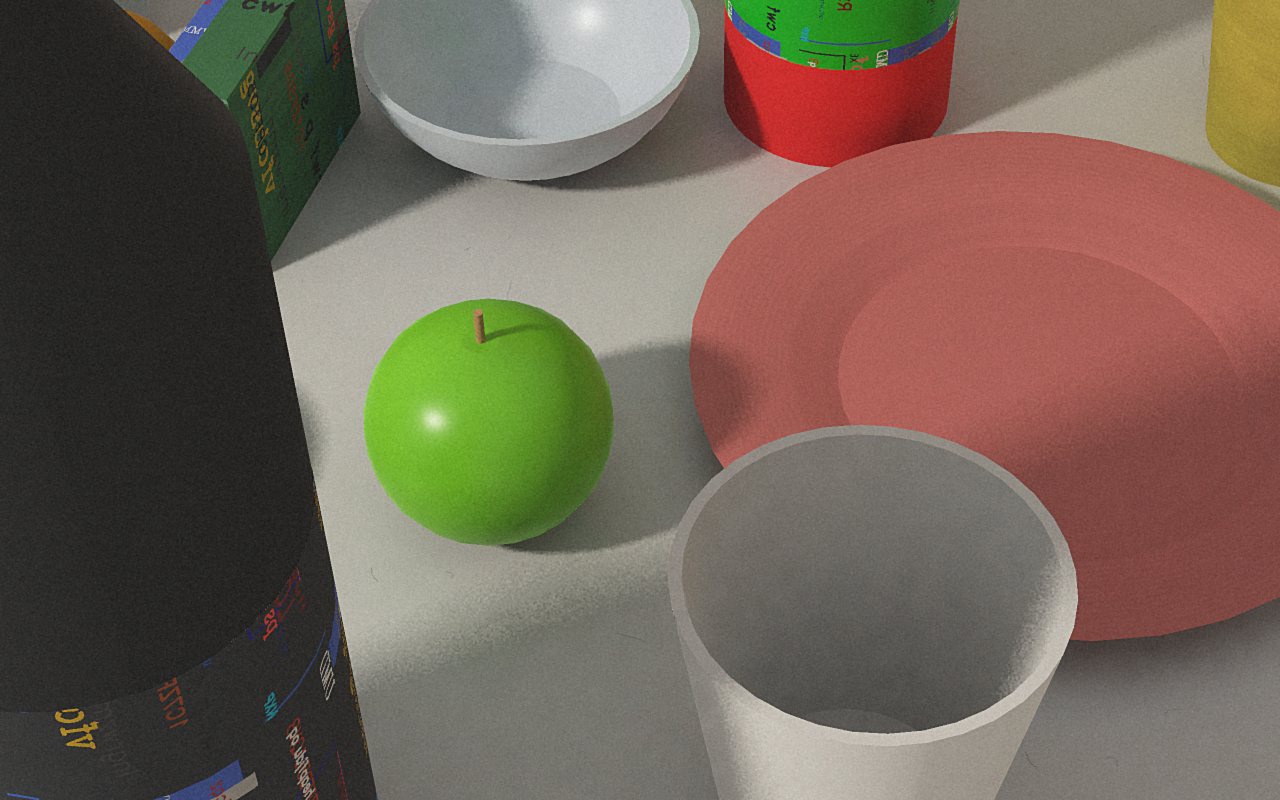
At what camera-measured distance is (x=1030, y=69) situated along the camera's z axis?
28.71 inches

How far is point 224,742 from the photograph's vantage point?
390mm

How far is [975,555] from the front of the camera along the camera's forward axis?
19.51 inches

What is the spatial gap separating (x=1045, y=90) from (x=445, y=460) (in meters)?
0.28

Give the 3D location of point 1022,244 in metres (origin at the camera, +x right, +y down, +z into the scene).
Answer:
(0.119, -0.048, 0.663)

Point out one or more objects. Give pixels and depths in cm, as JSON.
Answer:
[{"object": "bowl", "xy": [526, 77], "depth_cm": 72.5}, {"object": "cup", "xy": [868, 617], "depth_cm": 52.4}]

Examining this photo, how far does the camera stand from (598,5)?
28.60 inches

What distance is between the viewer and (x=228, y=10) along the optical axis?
645 mm

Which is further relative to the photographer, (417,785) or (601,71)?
(601,71)

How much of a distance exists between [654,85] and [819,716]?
0.25m

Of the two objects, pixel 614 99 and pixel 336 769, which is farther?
pixel 614 99

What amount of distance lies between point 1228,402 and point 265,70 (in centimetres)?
30.0

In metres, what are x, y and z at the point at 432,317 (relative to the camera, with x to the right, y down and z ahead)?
(-0.055, -0.022, 0.569)

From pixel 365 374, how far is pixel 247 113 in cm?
8.5

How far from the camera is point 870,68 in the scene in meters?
0.67

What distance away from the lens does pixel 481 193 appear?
27.19 inches

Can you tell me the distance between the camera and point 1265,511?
0.58 meters

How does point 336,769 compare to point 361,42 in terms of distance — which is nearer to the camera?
point 336,769
